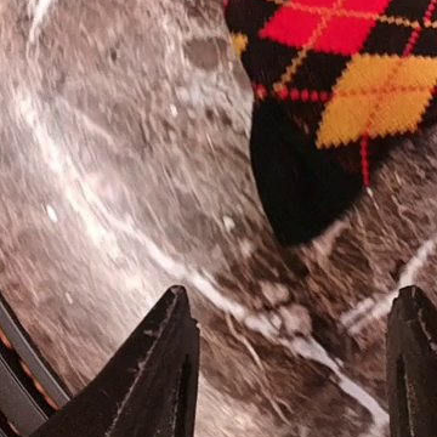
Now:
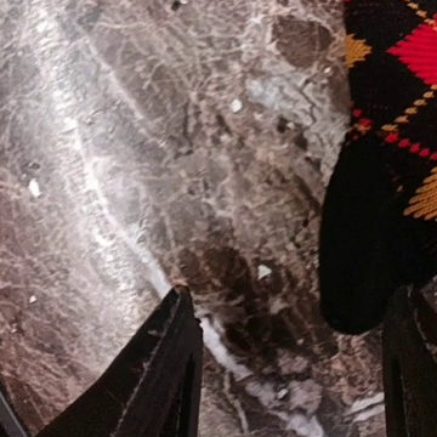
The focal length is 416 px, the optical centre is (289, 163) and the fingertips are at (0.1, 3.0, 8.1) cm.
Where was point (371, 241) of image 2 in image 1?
[295, 173]
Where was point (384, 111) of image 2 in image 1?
[271, 78]
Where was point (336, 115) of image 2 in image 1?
[247, 94]
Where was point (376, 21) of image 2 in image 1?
[245, 17]
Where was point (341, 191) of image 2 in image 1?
[261, 145]
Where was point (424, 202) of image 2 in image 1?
[329, 133]
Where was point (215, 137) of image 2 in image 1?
[166, 137]
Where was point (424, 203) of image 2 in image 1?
[329, 134]
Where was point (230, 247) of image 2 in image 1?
[199, 212]
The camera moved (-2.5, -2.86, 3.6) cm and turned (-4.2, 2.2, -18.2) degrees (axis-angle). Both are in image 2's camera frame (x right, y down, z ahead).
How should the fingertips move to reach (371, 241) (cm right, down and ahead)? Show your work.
Same point in image 1: (295, 173)
Lens distortion: small
With the camera's turn undone = (295, 173) rotated by (4.2, -2.2, 18.2) degrees = (281, 142)
Shift in y = 142 - 241 = -99 px
Pixels from centre = 142 - 163 = -21 px
Depth = (focal length * move down - pixels from centre * move ahead) / shift = (416 * (-2.86) - (-21) * 3.6) / (-99) = (-1189.76 - (-75.6)) / (-99) = -1114.16 / (-99) = 11.3 cm
Right of the camera = (x - centre x) * depth / focal length = (371 - 289) * 11.3 / 416 = 2.2 cm
Down from the camera = (y - centre y) * depth / focal length = (241 - 163) * 11.3 / 416 = 2.1 cm
Offset = (right, down, depth) - fingertips = (2.2, 2.1, 11.3) - (0.1, 3.0, 8.1) = (2.1, -0.9, 3.2) cm
Between the fingers? no
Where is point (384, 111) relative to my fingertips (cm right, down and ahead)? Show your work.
Same point in image 1: (271, 78)
Lens distortion: small
With the camera's turn undone = (271, 78) rotated by (4.2, -2.2, 18.2) degrees = (288, 42)
Shift in x = 288 - 384 = -96 px
Pixels from centre = 288 - 289 = -1 px
Depth = (focal length * move right - pixels from centre * move ahead) / shift = (416 * (-2.5) - (-1) * 3.6) / (-96) = (-1040 - (-3.6)) / (-96) = -1036.4 / (-96) = 10.8 cm
Right of the camera = (x - centre x) * depth / focal length = (384 - 289) * 10.8 / 416 = 2.5 cm
Down from the camera = (y - centre y) * depth / focal length = (111 - 163) * 10.8 / 416 = -1.4 cm
Offset = (right, down, depth) - fingertips = (2.5, -1.4, 10.8) - (0.1, 3.0, 8.1) = (2.4, -4.4, 2.7) cm
Between the fingers? no
